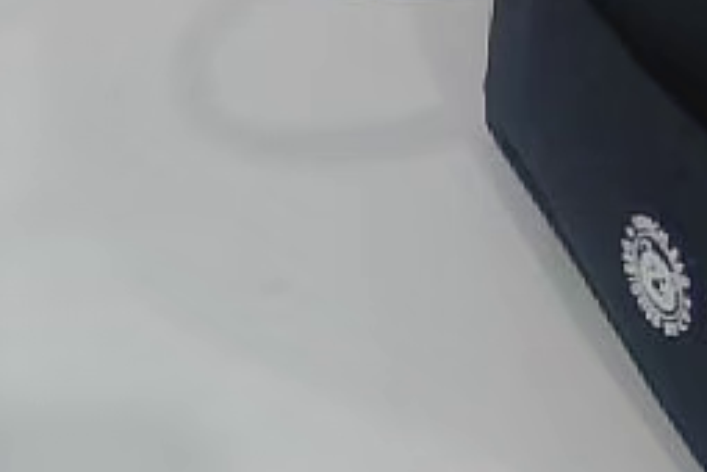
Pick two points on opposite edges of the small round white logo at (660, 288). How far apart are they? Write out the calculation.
True size ~ 3.6 cm
Endpoints: (639, 216), (674, 336)
Size in the image = sqrt((674 - 639)**2 + (336 - 216)**2) = 125 px
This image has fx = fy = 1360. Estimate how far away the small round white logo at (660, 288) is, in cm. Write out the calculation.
Depth = focal length * true size / size in the image = 1360 * 3.6 / 125 = 39.2 cm
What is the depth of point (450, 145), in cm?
50.4
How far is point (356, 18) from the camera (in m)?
0.550
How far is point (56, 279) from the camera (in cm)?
47.5
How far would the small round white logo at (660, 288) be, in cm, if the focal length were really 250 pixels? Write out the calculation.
Depth = focal length * true size / size in the image = 250 * 3.6 / 125 = 7.2 cm
